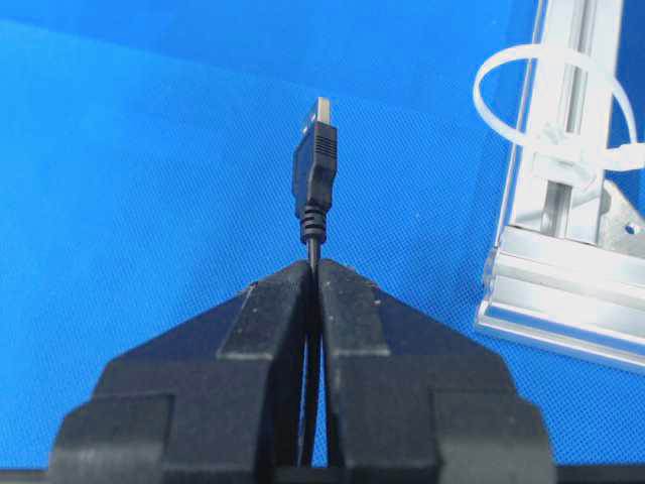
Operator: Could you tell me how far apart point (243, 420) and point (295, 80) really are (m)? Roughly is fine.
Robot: 0.23 m
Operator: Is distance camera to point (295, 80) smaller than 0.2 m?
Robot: no
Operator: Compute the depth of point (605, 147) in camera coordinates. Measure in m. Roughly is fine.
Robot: 0.23 m
